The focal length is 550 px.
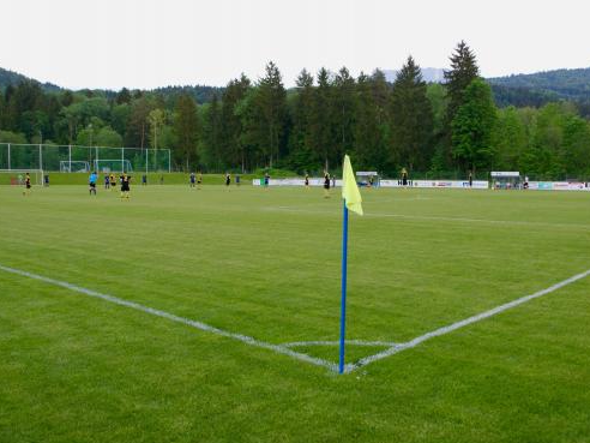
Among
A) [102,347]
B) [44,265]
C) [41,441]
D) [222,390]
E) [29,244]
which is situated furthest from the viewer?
[29,244]

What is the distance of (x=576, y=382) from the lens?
5139mm

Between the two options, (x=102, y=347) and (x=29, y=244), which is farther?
(x=29, y=244)

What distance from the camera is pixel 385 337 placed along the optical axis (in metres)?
6.46

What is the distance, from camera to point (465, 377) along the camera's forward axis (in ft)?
17.2

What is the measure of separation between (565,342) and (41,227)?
16.8 meters

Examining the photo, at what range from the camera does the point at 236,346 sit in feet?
20.3

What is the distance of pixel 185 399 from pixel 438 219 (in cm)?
1860

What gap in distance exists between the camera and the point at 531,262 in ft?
38.5

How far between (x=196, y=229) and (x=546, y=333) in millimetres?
13060

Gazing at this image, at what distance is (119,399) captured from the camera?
481 centimetres

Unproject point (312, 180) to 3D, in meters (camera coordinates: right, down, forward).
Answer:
(2.44, -5.70, 77.11)

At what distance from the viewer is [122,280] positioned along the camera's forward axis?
32.1 ft

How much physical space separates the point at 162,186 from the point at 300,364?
64.9m

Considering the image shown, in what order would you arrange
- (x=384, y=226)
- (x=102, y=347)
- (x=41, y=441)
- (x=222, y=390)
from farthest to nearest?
(x=384, y=226), (x=102, y=347), (x=222, y=390), (x=41, y=441)

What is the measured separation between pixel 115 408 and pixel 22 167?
73642 mm

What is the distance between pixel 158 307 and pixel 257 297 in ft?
4.97

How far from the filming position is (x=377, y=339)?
253 inches

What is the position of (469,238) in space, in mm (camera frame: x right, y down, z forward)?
(5000, 483, 15781)

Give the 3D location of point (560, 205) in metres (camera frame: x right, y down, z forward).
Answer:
(15.04, -0.88, 31.21)

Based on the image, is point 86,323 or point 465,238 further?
point 465,238

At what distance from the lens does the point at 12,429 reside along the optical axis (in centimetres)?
426

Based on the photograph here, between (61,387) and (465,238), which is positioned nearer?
(61,387)
